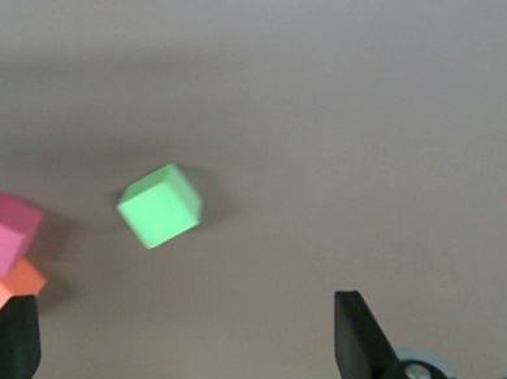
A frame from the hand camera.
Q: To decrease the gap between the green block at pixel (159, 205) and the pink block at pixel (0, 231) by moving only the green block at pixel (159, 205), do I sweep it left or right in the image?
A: left
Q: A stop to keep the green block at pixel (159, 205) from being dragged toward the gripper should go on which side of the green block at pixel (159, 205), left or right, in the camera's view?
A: right
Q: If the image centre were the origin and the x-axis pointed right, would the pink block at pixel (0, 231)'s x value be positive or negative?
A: negative
